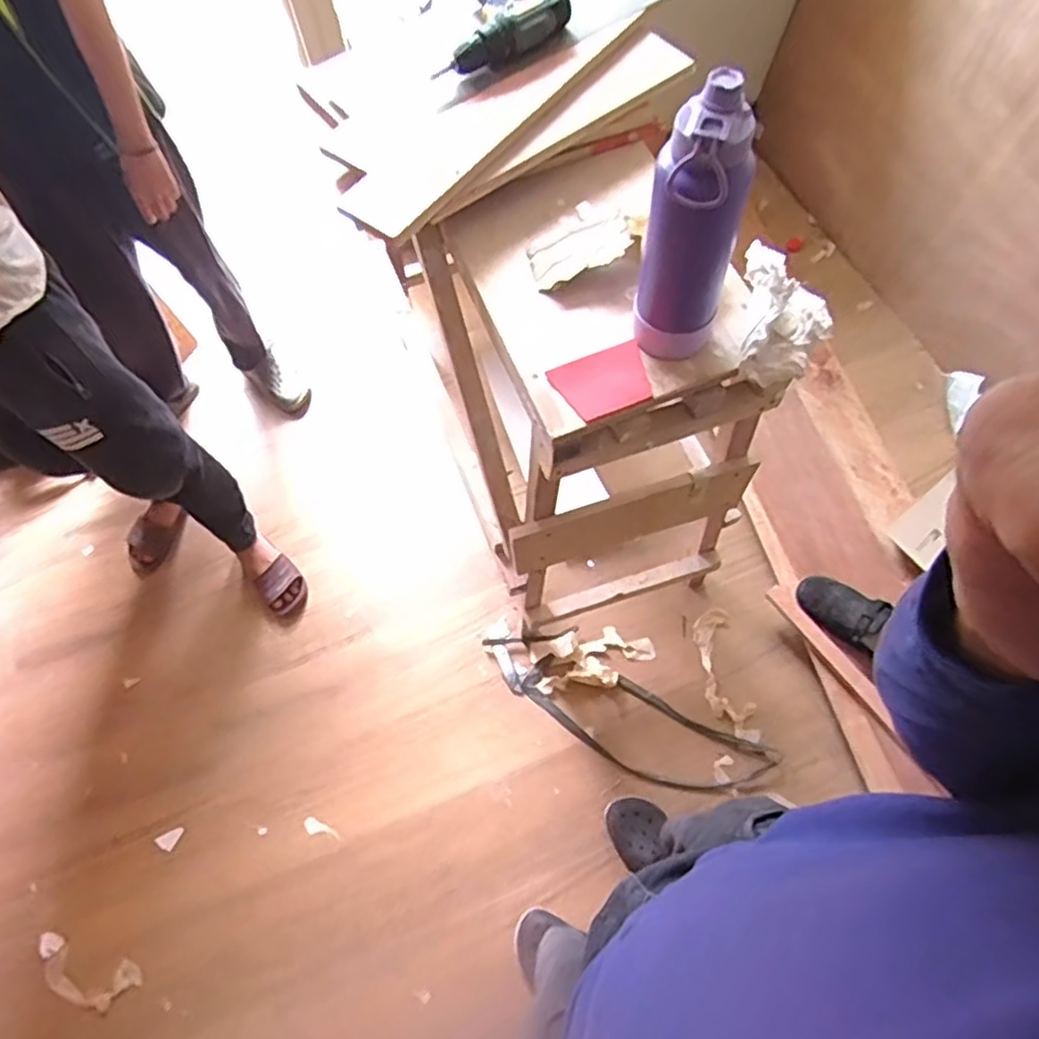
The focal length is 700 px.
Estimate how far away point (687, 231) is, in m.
0.686
